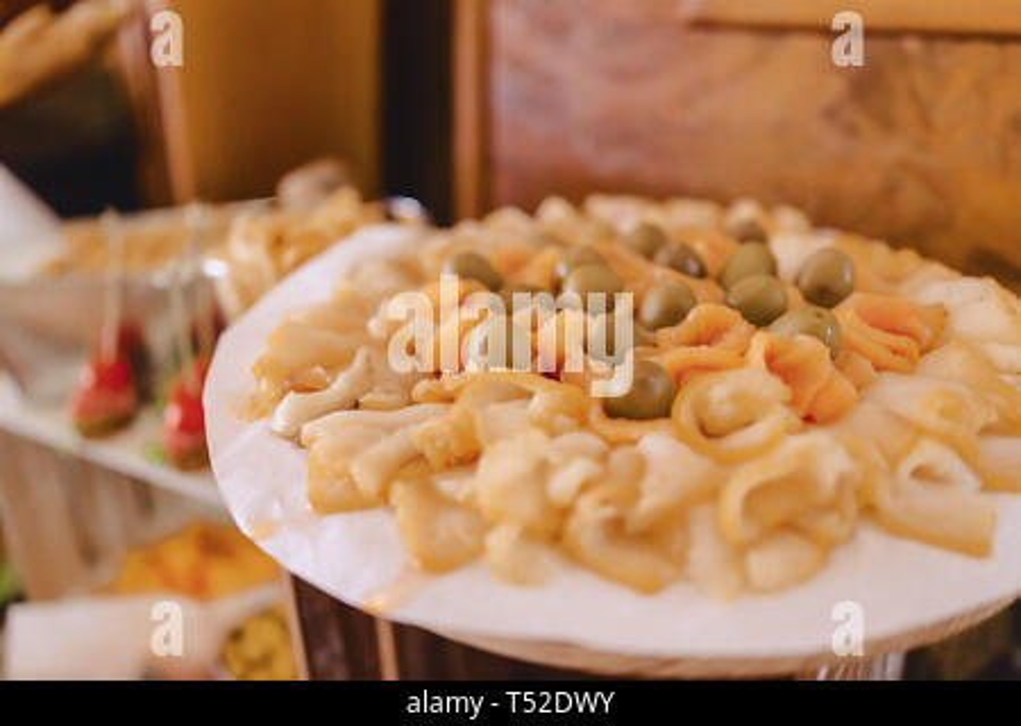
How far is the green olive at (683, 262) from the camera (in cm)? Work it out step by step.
Opposite edges: (656, 253), (706, 273)
True size ≈ 2.2 cm
Size in pixels = √((706 − 656)² + (273 − 253)²) = 54 px
Focal length ≈ 1270 px
Distance from the camera = focal length × true size / size in pixels = 1270 × 2.2 / 54 = 51.7 cm
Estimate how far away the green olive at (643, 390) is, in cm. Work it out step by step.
Opposite edges: (603, 400), (674, 400)
True size ≈ 2.3 cm
Size in pixels = 674 − 603 = 71 px
Distance from the camera = focal length × true size / size in pixels = 1270 × 2.3 / 71 = 41.1 cm
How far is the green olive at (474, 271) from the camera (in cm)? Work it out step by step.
Opposite edges: (446, 262), (503, 283)
True size ≈ 2.4 cm
Size in pixels = √((503 − 446)² + (283 − 262)²) = 61 px
Distance from the camera = focal length × true size / size in pixels = 1270 × 2.4 / 61 = 50.0 cm
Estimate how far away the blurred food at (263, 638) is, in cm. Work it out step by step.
Opposite edges: (220, 653), (295, 653)
True size ≈ 3.5 cm
Size in pixels = 295 − 220 = 75 px
Distance from the camera = focal length × true size / size in pixels = 1270 × 3.5 / 75 = 59.3 cm
